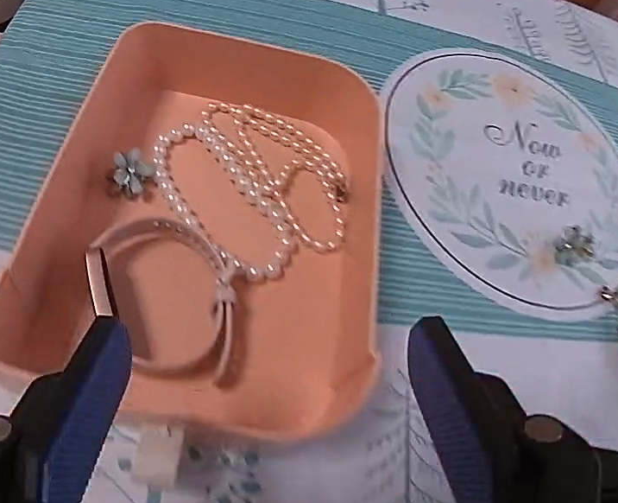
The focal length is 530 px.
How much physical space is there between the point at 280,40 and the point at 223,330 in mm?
190

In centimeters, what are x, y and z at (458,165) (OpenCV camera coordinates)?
(8.8, -4.9, 30.0)

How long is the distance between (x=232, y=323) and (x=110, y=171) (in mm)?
91

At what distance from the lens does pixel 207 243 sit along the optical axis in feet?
0.75

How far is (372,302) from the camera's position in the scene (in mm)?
191

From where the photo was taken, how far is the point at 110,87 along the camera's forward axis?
0.726 ft

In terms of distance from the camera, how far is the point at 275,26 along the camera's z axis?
1.043 feet

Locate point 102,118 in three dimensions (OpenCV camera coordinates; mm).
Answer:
(-92, -57, 218)

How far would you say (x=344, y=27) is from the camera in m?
0.34

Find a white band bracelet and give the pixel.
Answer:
(181, 317)

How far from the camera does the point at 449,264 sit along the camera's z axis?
0.872 feet

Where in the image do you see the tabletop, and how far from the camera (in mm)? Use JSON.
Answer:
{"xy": [371, 499], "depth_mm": 202}

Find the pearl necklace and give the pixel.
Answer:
[249, 172]

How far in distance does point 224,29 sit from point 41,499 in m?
0.29

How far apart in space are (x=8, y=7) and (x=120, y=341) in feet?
4.13

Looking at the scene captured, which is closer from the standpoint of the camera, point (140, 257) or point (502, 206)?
point (140, 257)

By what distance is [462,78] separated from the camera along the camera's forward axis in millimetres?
341

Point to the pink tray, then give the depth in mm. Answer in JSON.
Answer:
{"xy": [44, 258], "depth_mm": 188}

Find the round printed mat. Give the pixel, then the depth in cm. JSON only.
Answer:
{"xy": [508, 188], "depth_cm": 30.1}

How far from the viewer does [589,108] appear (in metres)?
0.37

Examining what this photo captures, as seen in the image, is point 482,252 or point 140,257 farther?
point 482,252

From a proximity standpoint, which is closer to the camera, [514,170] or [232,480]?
[232,480]
